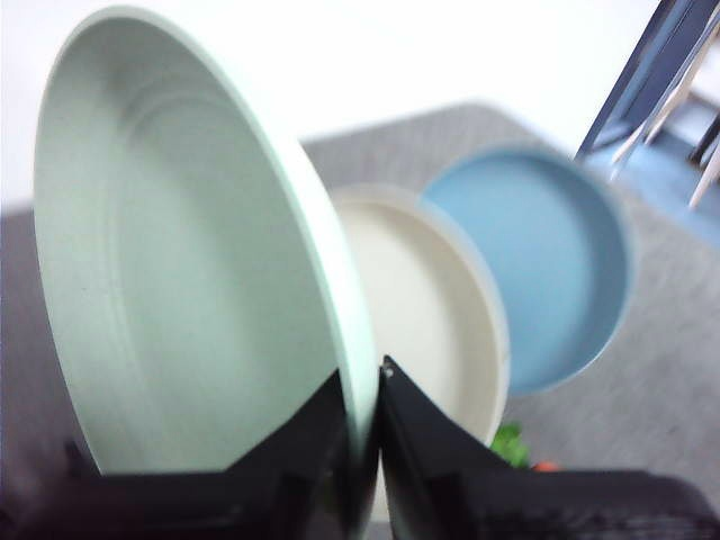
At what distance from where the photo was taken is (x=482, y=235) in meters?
0.456

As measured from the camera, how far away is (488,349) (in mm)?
284

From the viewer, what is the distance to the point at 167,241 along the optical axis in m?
0.192

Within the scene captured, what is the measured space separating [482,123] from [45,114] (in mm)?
786

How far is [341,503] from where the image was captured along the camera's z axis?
0.095m

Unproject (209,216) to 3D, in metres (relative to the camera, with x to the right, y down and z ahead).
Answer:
(-0.054, -0.018, 0.173)

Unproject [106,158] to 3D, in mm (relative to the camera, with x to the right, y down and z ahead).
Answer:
(-98, -42, 193)

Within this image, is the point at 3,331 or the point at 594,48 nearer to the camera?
the point at 3,331

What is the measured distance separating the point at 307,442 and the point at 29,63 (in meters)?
0.487

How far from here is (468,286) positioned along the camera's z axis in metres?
0.289

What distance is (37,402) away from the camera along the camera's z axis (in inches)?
14.83

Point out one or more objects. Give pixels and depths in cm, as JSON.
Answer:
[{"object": "green plate", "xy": [190, 280], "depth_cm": 18.9}]

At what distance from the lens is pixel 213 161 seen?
161mm

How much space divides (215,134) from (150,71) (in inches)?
1.09

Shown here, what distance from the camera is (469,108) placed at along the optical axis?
2.978 feet

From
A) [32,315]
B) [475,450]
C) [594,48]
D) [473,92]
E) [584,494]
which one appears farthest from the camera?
[594,48]

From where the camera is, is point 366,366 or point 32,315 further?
point 32,315

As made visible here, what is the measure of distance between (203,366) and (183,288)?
1.19 inches
